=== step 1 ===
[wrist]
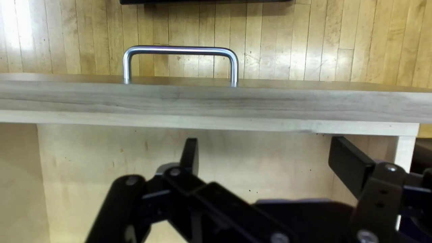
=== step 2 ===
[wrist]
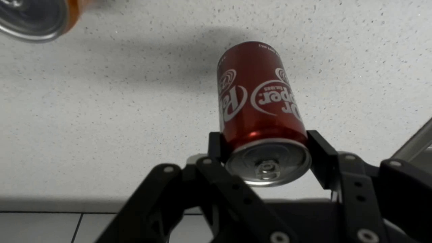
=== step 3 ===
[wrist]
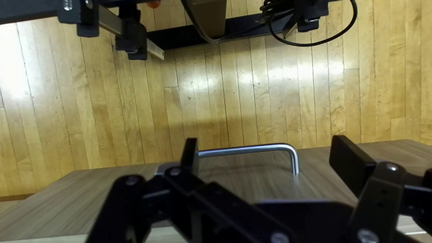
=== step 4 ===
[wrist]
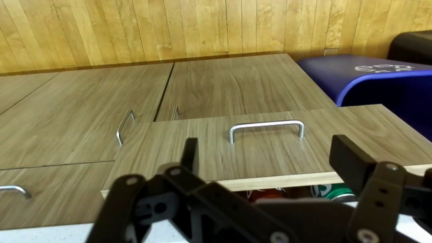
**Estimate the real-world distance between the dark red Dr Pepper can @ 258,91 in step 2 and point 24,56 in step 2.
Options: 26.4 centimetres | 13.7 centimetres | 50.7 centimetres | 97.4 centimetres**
26.4 centimetres

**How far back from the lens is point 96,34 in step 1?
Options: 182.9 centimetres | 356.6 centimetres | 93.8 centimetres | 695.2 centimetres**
93.8 centimetres

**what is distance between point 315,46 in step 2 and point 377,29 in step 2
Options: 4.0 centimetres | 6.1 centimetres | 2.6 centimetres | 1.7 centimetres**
6.1 centimetres

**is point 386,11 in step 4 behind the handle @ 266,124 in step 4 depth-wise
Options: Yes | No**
Yes

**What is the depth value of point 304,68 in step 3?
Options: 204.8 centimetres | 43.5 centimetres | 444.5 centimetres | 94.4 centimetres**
94.4 centimetres

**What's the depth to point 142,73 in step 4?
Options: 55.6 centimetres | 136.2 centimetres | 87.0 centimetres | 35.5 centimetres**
87.0 centimetres

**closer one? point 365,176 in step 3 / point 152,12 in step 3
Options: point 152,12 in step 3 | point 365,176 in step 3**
point 365,176 in step 3

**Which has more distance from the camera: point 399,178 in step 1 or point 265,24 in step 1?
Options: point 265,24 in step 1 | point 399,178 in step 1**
point 265,24 in step 1

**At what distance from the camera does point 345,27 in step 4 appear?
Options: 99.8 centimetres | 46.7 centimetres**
99.8 centimetres

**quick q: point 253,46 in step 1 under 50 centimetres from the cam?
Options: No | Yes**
No

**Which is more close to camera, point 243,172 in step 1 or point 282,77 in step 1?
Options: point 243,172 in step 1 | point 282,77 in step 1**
point 243,172 in step 1

